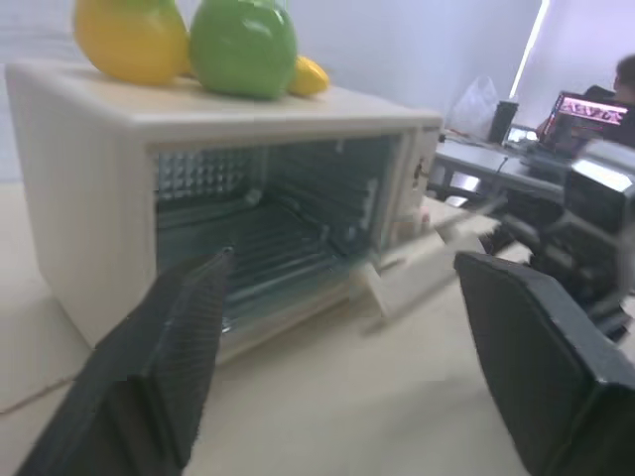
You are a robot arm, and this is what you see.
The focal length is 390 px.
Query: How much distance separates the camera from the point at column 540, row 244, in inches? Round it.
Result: ~12 inches
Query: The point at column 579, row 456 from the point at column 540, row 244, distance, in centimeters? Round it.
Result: ~27 centimeters
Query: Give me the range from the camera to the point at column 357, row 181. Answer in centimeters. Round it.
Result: ~37 centimeters
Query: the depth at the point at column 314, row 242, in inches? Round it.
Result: ~16 inches
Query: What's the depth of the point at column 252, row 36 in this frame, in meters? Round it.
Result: ~0.25 meters
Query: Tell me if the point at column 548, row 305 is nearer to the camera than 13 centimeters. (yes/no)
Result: yes
